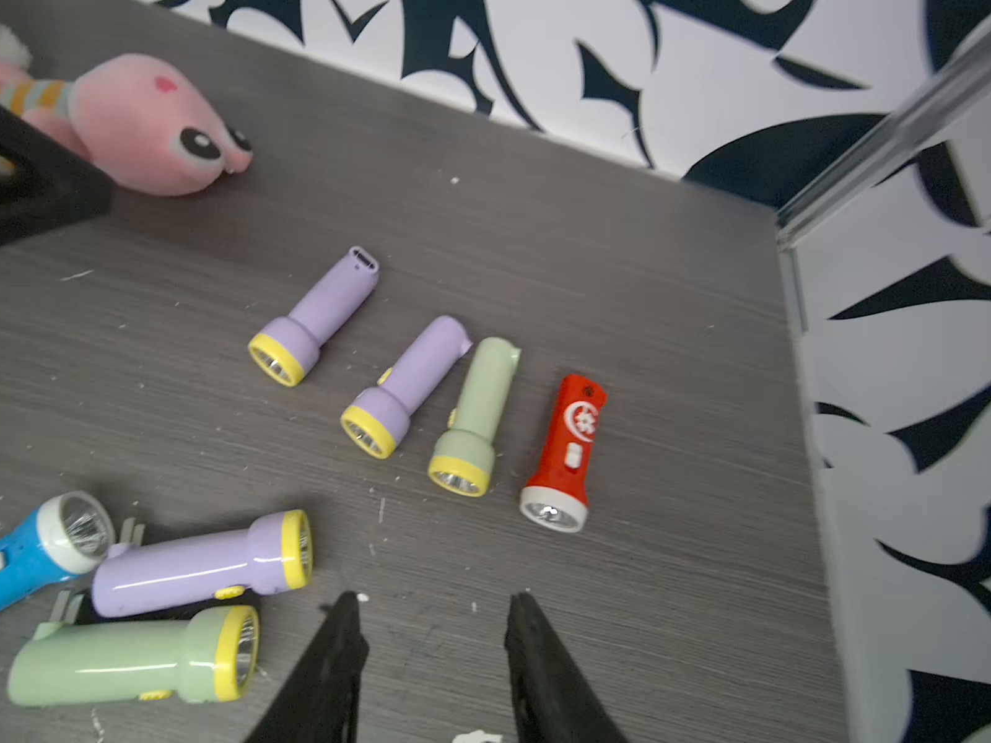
the green flashlight at pixel (129, 656) sideways correction = Left: 7.0 inches
the green flashlight at pixel (129, 656) approach-axis distance ahead of gripper = 3.1 inches
the green flashlight at pixel (129, 656) vertical displacement from end effector boresight, wrist camera = Down: 5.8 inches
